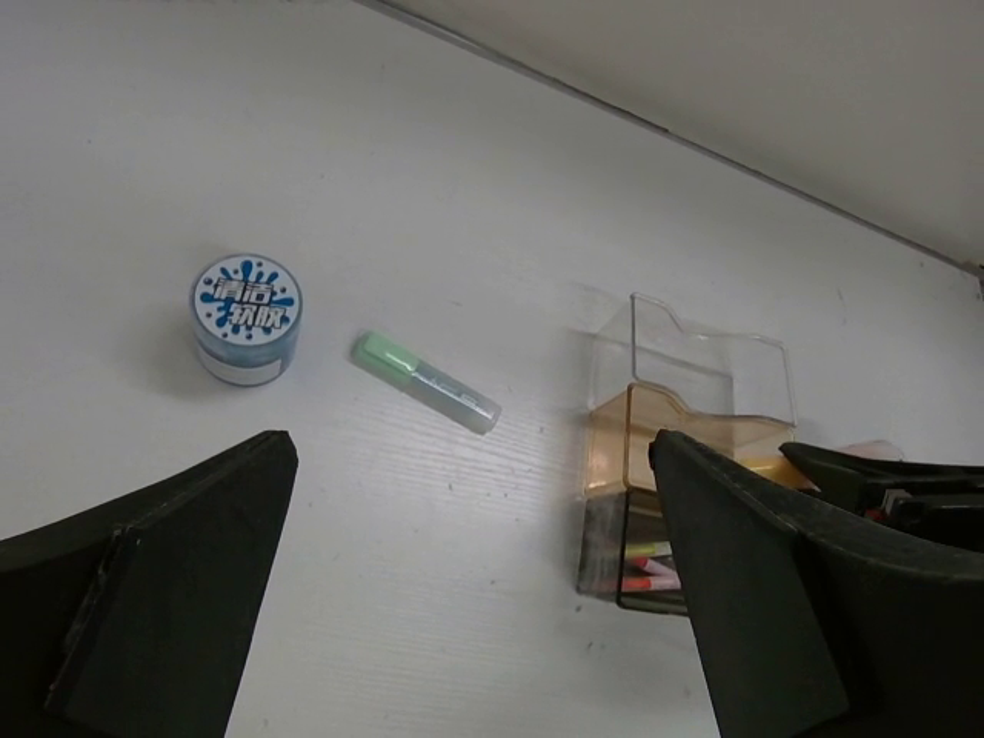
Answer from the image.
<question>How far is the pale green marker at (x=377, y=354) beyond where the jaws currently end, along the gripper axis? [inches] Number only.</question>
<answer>8.0</answer>
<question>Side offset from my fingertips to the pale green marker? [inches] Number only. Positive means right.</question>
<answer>-3.1</answer>
